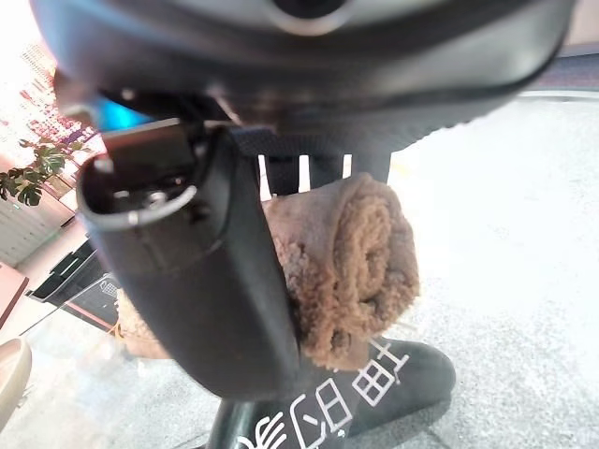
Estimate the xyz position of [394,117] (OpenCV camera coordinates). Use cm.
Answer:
(1.8, -2.2, 5.4)

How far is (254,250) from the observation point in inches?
2.57

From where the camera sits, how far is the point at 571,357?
1.135 feet

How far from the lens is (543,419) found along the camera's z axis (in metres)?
0.318

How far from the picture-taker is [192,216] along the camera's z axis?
52 millimetres

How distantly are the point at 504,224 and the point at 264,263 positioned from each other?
62.0cm

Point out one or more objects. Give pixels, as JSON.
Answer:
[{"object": "cloth", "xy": [356, 266]}]

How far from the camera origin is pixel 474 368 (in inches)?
15.31

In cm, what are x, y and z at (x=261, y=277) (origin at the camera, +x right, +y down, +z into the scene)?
(-0.9, 1.1, 6.8)

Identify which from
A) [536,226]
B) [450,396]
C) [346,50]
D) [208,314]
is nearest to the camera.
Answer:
[346,50]

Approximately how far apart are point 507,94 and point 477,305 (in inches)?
19.24

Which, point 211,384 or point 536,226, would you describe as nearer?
point 211,384

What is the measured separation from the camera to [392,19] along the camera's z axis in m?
0.041

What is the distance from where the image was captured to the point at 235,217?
2.33 inches

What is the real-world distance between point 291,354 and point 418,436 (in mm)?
401

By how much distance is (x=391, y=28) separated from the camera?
4.1 centimetres

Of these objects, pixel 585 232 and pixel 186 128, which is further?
pixel 585 232
